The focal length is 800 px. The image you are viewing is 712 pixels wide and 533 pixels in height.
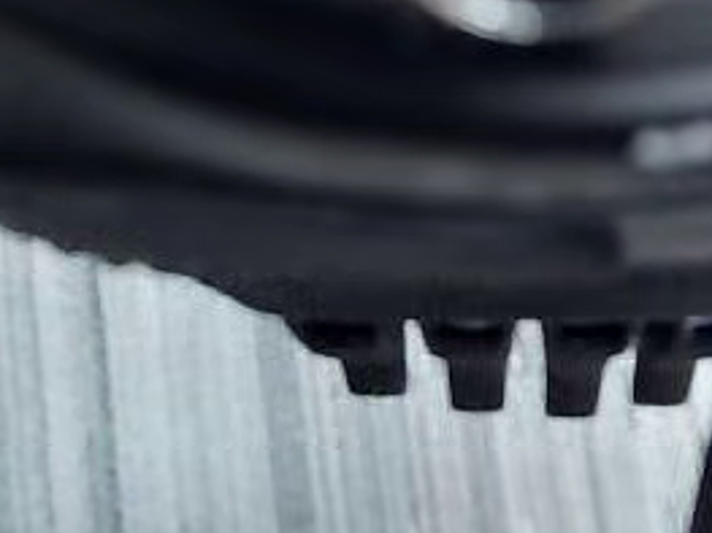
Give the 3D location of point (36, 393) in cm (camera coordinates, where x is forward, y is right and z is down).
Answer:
(51.2, -18.2, 7.8)

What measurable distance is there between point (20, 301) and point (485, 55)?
0.521m

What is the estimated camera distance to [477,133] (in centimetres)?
4.7

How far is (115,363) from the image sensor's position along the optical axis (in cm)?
53.9

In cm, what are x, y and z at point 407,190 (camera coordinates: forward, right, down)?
(5.1, 0.3, -0.4)

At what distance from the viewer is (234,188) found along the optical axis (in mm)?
54

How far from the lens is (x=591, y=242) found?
0.054 metres

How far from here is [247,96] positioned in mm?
48

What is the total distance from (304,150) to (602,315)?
0.117 ft

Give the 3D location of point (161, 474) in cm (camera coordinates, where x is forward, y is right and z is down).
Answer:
(52.7, -12.2, 13.3)

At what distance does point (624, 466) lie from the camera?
0.748 metres

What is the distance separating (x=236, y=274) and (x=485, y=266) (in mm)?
22

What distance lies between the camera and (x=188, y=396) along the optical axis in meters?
0.553

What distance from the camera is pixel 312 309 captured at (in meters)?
0.083

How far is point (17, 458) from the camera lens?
0.495 meters

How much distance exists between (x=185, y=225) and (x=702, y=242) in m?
0.035

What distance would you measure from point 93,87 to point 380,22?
1.6 centimetres

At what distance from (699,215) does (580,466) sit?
2.359ft
